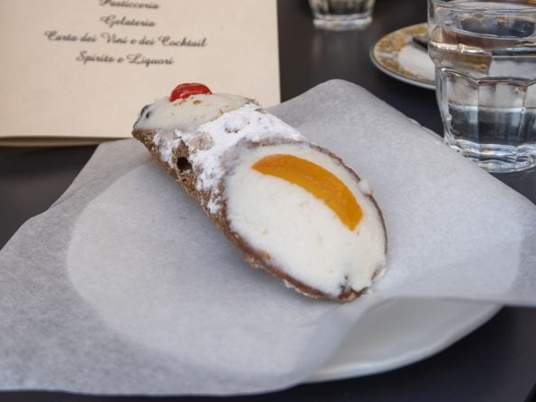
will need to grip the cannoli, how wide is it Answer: It measures about 1.9 inches.
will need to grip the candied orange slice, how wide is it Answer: It measures about 0.4 inches.
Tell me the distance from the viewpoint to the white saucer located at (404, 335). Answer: It's 14.0 inches away.
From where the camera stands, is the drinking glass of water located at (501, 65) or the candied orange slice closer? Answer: the candied orange slice
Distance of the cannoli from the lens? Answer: Looks like 15.9 inches.
